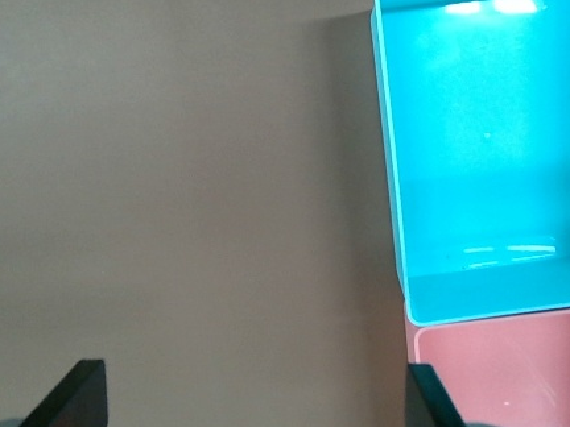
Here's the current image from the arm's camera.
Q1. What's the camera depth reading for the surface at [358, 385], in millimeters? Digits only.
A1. 608

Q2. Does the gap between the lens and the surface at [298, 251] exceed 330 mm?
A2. yes

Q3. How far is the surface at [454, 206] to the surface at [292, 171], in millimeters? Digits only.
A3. 182

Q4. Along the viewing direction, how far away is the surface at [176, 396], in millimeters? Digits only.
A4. 617

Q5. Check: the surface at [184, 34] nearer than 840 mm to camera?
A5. yes

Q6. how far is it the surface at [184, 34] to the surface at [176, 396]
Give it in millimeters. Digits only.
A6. 413

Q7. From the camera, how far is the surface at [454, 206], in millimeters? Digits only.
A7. 556

